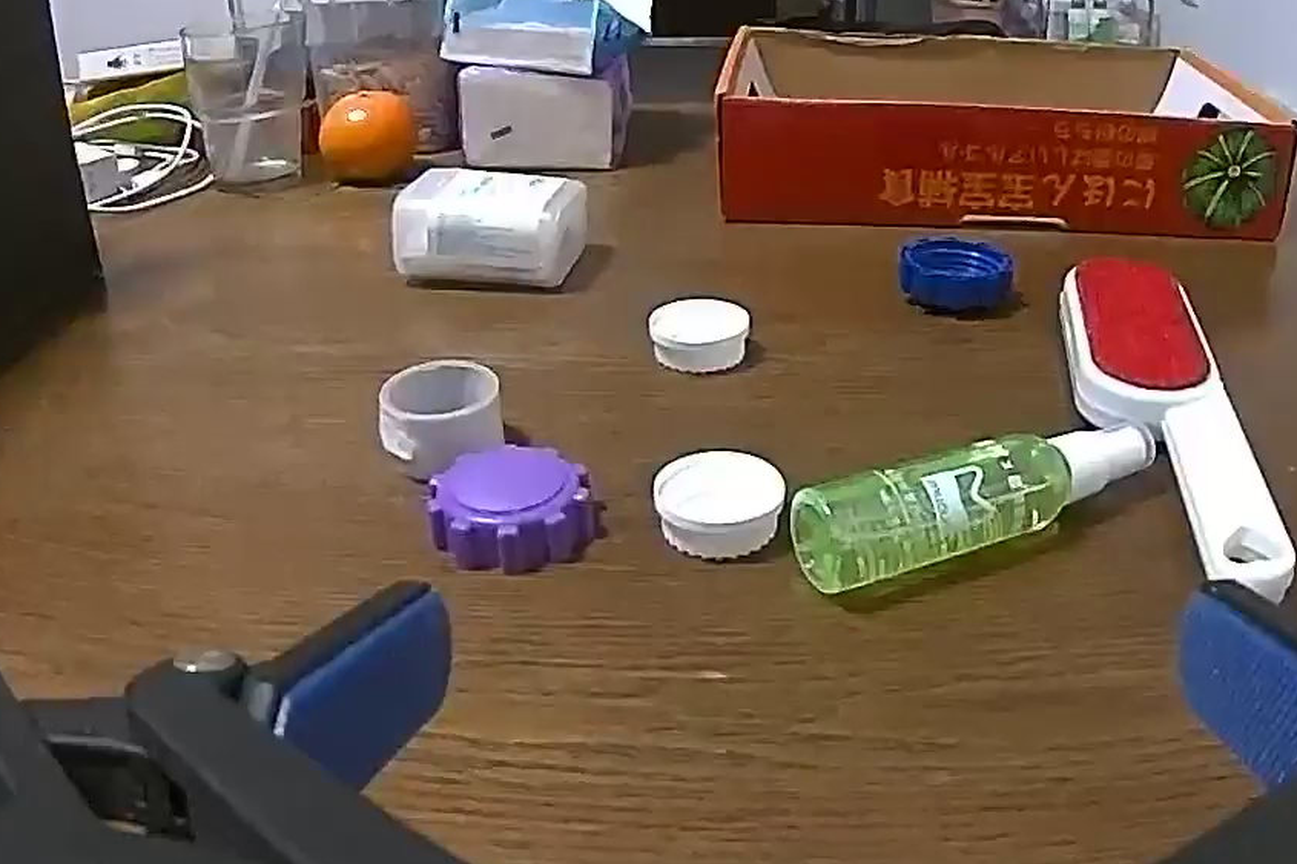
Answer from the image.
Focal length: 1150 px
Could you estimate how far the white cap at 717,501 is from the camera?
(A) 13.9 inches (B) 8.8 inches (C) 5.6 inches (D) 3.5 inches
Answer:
A
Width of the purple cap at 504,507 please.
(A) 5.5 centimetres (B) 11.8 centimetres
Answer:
A
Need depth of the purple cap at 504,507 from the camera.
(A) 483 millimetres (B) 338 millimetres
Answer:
B
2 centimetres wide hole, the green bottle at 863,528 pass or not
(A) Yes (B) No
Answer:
B
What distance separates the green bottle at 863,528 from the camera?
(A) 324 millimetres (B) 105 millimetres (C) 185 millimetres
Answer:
A
